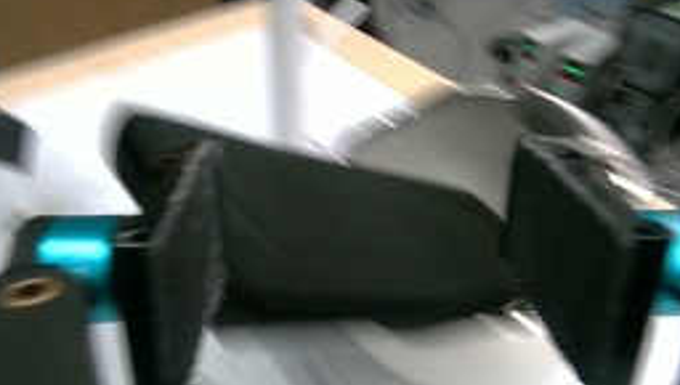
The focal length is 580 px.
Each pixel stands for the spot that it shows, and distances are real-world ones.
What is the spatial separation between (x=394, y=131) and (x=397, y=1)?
2097mm

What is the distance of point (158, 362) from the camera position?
78 mm

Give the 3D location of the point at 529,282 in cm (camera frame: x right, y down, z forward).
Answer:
(3.4, 1.6, 10.6)

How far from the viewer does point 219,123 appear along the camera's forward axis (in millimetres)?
424

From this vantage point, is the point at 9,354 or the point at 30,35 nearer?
the point at 9,354

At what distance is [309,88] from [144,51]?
164mm

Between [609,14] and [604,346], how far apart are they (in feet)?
7.87

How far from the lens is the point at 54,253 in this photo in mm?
78

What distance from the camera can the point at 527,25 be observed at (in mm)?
2097

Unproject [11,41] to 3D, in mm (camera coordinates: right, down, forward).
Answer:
(-994, -459, 1720)

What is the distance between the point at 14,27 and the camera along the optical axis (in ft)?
5.59

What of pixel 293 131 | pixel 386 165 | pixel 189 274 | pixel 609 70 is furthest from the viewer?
pixel 609 70

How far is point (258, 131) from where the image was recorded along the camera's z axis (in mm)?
419

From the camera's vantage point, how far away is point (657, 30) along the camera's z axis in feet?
4.35

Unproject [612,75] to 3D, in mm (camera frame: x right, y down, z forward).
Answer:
(665, -286, 1448)

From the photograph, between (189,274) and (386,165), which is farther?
(386,165)

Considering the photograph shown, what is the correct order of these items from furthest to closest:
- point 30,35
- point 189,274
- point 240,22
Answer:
1. point 30,35
2. point 240,22
3. point 189,274

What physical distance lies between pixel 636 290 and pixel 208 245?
0.07 meters

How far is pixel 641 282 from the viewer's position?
0.257ft

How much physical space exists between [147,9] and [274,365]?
6.030ft

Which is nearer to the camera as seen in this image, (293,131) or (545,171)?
(545,171)

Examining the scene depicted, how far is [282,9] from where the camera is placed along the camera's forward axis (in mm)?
296

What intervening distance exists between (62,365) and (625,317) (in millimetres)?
72
